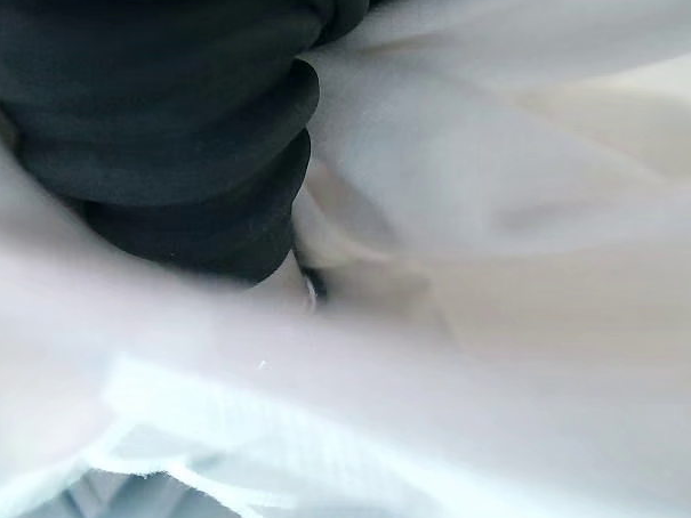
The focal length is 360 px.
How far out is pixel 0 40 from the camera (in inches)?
1.45

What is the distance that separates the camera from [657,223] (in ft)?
0.285

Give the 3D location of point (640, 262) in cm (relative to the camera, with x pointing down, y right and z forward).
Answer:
(0.1, 6.8, 8.7)

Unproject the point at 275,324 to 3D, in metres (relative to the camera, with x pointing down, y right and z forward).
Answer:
(0.014, -0.015, 0.074)

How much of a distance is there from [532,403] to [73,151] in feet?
0.353

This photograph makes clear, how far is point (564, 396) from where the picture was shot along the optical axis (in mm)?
86

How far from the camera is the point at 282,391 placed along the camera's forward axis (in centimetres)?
7.2

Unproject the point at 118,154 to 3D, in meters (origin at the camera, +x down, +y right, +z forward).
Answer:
(-0.020, -0.043, 0.068)

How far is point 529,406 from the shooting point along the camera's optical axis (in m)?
0.086

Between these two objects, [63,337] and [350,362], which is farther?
[350,362]

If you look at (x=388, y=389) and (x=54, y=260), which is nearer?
(x=54, y=260)

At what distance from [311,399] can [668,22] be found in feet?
0.403

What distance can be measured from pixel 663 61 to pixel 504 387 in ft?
0.279

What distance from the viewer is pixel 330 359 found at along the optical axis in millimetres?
79

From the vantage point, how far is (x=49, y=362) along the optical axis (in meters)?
0.057

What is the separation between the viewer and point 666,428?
8.0 cm

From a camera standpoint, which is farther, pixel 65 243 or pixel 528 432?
pixel 528 432

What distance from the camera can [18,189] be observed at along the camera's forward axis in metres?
0.054

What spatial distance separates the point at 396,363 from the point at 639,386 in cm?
5.6

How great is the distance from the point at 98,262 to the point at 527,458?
0.097 m

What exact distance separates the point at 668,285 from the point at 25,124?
12.3 centimetres
